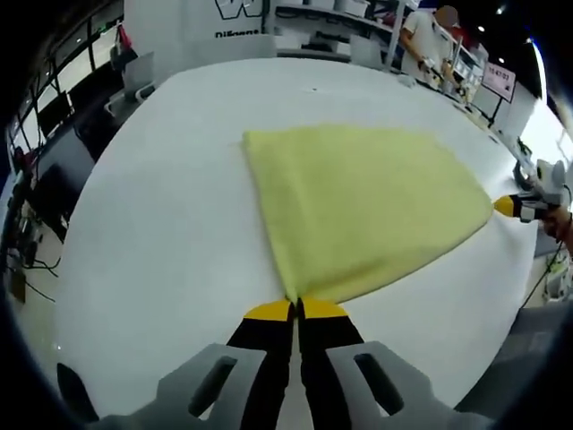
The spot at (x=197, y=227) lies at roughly 6 inches from the camera.
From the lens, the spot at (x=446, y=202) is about 7 inches away.
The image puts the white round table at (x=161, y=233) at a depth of 6 inches.
